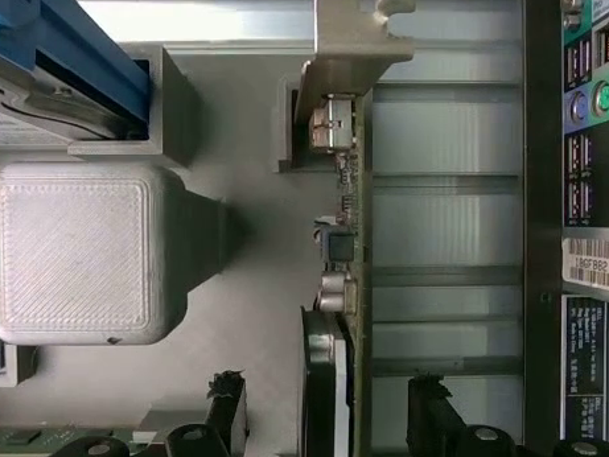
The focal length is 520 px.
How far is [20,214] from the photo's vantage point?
0.078m

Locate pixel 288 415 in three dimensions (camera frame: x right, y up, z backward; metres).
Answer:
(-0.007, -0.080, -0.221)

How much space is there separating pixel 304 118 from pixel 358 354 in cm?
7.9

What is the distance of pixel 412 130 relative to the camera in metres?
0.225

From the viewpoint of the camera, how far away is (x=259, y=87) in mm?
219

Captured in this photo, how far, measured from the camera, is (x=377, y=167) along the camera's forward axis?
0.226 metres

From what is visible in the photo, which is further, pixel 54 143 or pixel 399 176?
pixel 399 176

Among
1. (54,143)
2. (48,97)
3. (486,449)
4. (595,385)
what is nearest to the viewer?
(486,449)

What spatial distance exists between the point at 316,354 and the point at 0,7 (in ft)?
0.360

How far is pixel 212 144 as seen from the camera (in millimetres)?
219

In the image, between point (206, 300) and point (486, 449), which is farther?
point (206, 300)

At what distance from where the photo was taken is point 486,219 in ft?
0.744

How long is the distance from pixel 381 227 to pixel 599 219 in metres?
0.083

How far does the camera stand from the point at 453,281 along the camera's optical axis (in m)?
0.227

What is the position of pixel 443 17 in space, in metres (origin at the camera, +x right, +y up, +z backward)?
(0.060, 0.091, -0.225)

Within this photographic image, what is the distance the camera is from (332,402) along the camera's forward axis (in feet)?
0.472

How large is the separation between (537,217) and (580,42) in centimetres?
6.7

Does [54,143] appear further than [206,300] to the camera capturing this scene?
No

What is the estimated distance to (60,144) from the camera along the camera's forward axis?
18.9cm

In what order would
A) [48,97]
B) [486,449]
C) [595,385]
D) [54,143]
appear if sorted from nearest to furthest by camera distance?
1. [486,449]
2. [48,97]
3. [54,143]
4. [595,385]

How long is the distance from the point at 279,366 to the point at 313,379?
7.9cm

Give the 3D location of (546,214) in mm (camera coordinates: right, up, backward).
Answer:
(97, 6, -209)

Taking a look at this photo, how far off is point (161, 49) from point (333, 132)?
7.7cm
